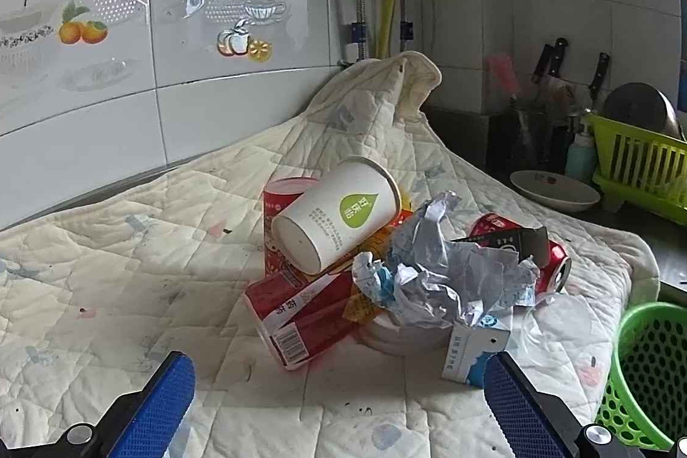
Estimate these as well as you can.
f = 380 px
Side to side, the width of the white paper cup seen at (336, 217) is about 6 cm.
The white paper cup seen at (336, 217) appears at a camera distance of 26 cm.
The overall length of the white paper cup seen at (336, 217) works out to 10 cm.
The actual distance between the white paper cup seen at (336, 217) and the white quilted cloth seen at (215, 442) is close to 18 cm.
